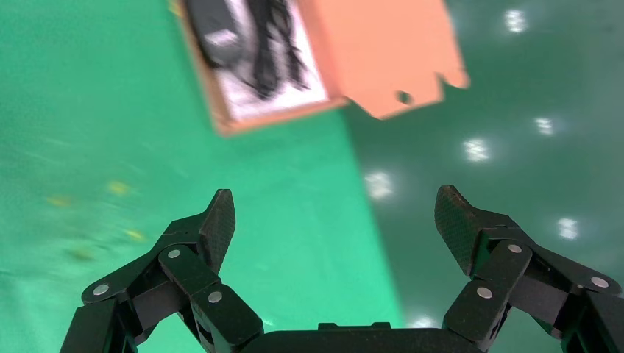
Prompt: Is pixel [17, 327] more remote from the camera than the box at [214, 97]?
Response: Nope

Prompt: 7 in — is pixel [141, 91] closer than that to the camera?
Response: Nope

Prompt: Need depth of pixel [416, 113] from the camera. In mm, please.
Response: 560 mm or so.

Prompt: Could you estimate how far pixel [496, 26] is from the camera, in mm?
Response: It's roughly 606 mm from the lens.

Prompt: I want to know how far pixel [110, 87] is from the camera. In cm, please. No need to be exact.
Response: It's about 37 cm away.

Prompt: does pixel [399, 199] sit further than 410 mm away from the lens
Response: Yep

